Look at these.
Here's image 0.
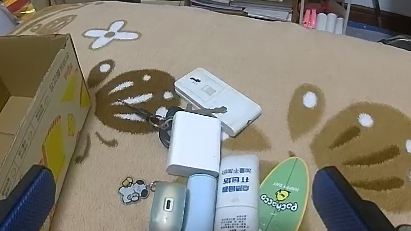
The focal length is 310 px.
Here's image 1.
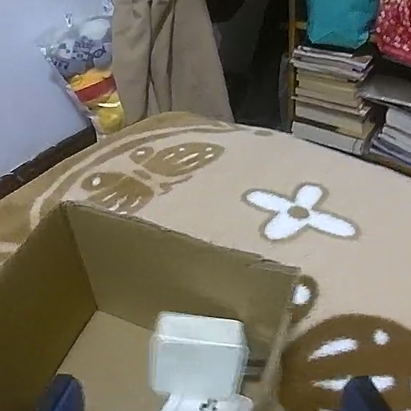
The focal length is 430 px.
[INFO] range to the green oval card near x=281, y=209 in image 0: 255 mm
